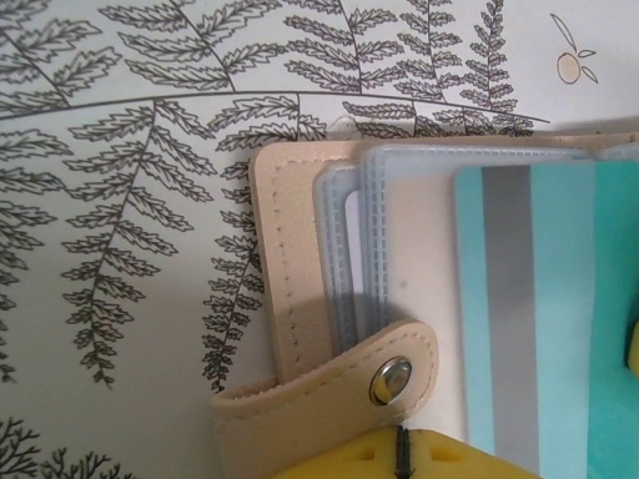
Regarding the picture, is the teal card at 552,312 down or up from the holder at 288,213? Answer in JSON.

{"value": "down"}

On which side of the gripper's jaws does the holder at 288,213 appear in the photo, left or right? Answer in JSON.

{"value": "left"}

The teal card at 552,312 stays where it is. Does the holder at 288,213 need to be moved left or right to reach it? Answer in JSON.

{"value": "right"}

